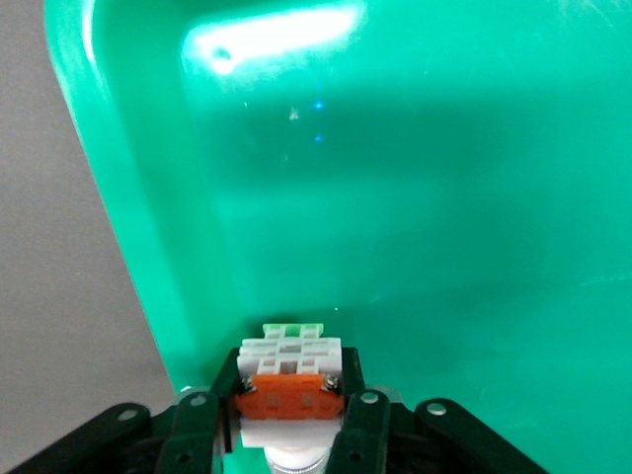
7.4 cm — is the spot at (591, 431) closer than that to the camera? No
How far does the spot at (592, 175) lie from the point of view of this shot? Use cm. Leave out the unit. 13.8
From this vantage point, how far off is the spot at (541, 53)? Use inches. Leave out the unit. 4.9
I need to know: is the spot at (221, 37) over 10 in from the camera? No
